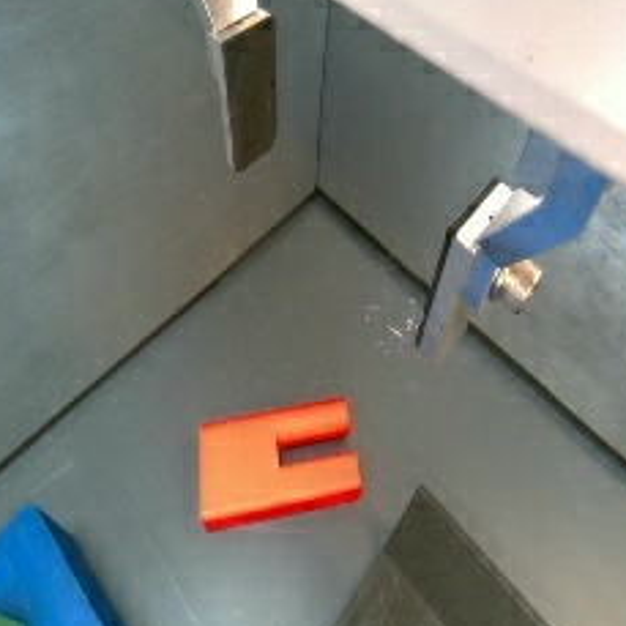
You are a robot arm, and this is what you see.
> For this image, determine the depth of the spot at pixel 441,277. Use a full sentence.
Measured from the camera, the spot at pixel 441,277 is 122 millimetres away.
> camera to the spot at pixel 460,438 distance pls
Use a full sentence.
From the look of it, the spot at pixel 460,438 is 303 millimetres from the camera.
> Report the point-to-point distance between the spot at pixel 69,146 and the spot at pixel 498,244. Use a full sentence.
The spot at pixel 498,244 lies at a distance from the spot at pixel 69,146 of about 300 millimetres.
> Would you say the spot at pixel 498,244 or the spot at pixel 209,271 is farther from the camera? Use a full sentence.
In terms of distance to the camera, between the spot at pixel 498,244 and the spot at pixel 209,271 the larger belongs to the spot at pixel 209,271.
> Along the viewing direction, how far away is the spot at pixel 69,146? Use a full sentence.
The camera is separated from the spot at pixel 69,146 by 298 millimetres.
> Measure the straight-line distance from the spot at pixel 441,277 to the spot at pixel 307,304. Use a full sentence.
The real-world distance between the spot at pixel 441,277 and the spot at pixel 307,304 is approximately 239 millimetres.
